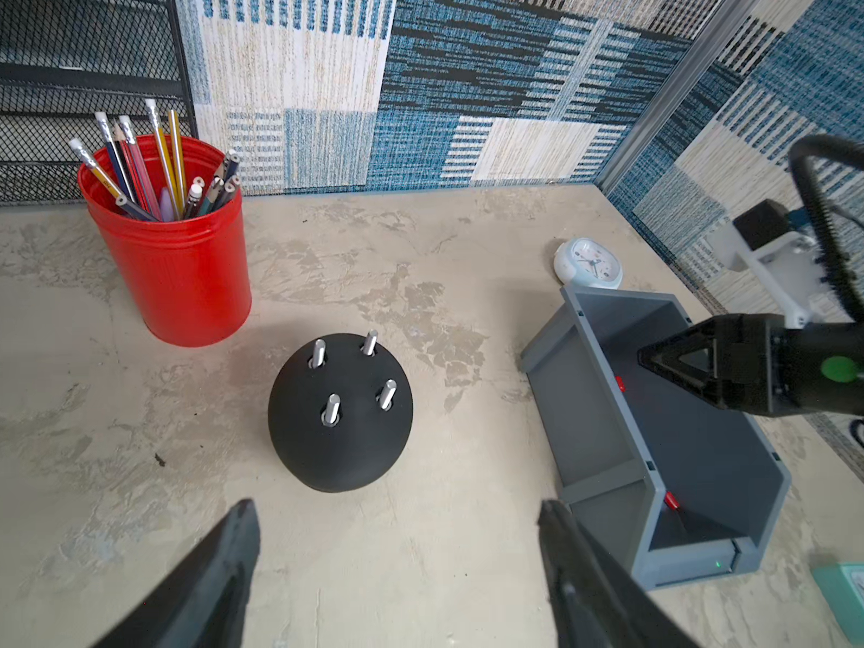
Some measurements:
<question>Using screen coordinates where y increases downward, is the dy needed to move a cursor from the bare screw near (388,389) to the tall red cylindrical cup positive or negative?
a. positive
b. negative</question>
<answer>b. negative</answer>
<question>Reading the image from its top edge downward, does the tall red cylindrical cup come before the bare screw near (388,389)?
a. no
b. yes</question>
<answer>b. yes</answer>
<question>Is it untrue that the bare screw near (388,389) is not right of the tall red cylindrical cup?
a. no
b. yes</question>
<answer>b. yes</answer>
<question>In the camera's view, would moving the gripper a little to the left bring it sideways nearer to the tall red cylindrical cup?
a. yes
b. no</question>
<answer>a. yes</answer>
